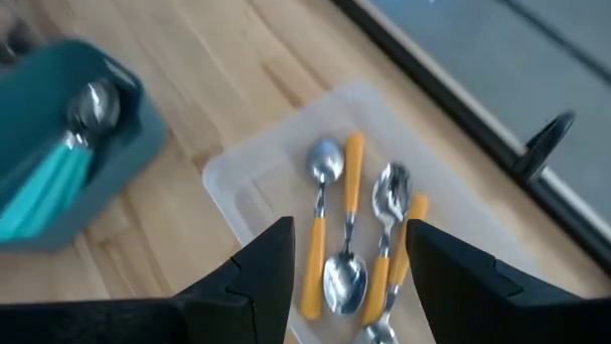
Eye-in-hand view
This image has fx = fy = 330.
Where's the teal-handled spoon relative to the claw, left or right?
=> left
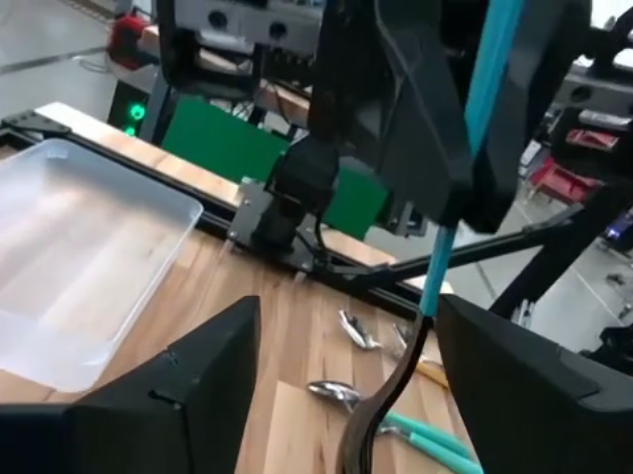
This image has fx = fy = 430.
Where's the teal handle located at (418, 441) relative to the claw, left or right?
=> right
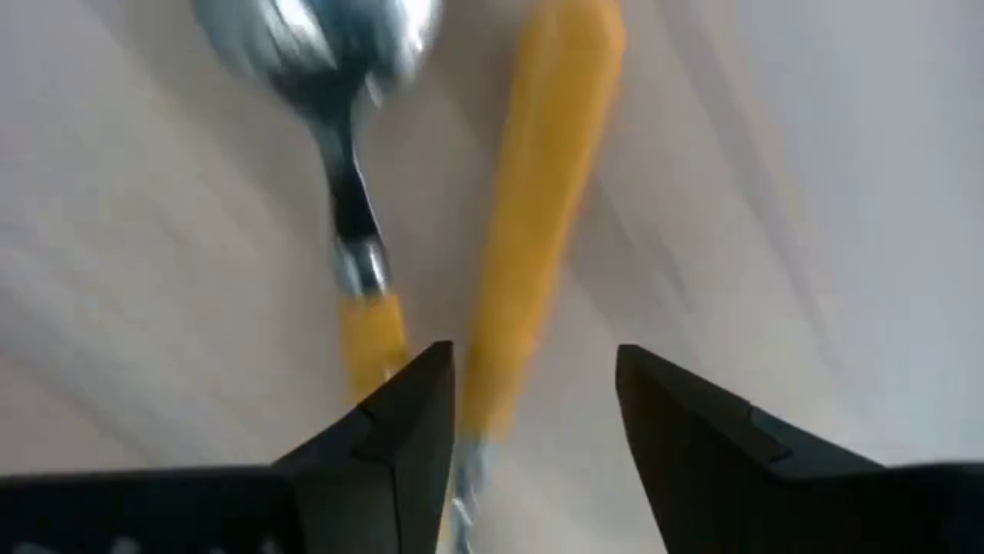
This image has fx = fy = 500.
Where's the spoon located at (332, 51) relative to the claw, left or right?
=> left
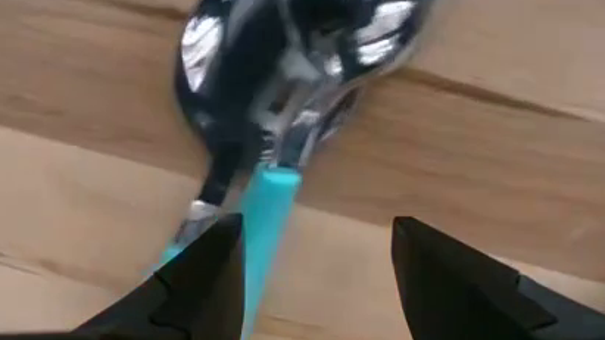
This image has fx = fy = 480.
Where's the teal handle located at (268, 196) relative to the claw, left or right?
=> left
